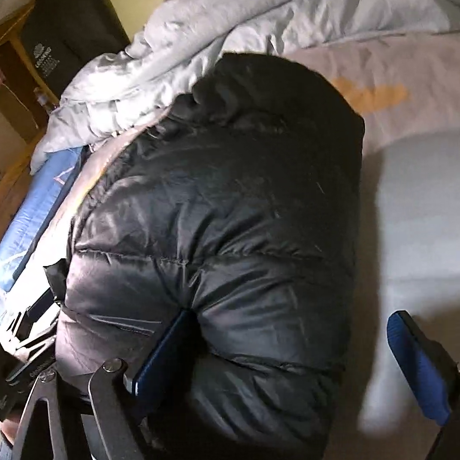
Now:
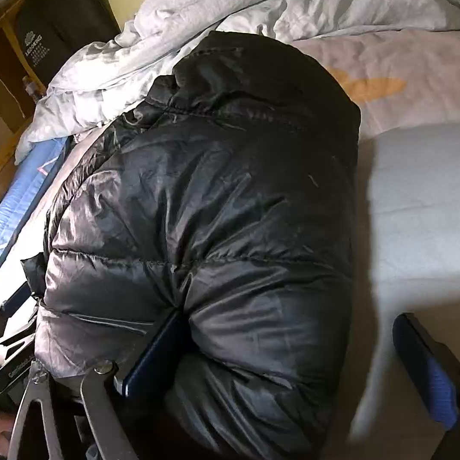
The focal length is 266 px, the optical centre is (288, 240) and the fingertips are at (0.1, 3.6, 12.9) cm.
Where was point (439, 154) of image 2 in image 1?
[442, 162]
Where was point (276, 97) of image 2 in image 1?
[284, 111]
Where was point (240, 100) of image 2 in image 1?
[253, 115]
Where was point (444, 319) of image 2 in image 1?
[443, 317]
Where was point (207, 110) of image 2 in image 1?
[223, 124]
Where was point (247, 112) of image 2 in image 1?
[259, 125]
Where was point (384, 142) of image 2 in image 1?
[390, 152]
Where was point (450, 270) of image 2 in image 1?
[450, 272]
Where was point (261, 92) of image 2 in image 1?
[272, 107]
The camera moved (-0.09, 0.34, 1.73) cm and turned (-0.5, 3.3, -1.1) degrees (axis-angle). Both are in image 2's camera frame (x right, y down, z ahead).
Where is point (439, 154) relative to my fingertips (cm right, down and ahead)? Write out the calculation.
In image 1: (442, 162)
Lens distortion: large, but it has little effect on this depth
With the camera's turn undone = (442, 162) rotated by (0.5, -3.3, 1.1) degrees = (424, 165)
Parallax in x = 424 - 439 = -15 px
Pixels from centre = 424 - 288 = 136 px
Depth = (focal length * move right - pixels from centre * move ahead) / parallax = (266 * (-0.09) - 136 * 1.73) / (-15) = (-23.94 - 235.28) / (-15) = -259.22 / (-15) = 17.3 cm
Right of the camera: about 11.6 cm
Down from the camera: about -6.6 cm
From the fingertips = (right, down, depth) - fingertips = (11.6, -6.6, 17.3) - (0.1, 3.6, 12.9) = (11.5, -10.2, 4.4) cm
Between the fingers? no
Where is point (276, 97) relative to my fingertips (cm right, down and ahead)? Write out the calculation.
In image 1: (284, 111)
Lens distortion: too large to triangulate
Depth by eye: about 11.4 cm
Right of the camera: about -0.6 cm
Down from the camera: about -6.8 cm
From the fingertips = (right, down, depth) - fingertips = (-0.6, -6.8, 11.4) - (0.1, 3.6, 12.9) = (-0.7, -10.4, -1.5) cm
Between the fingers? no
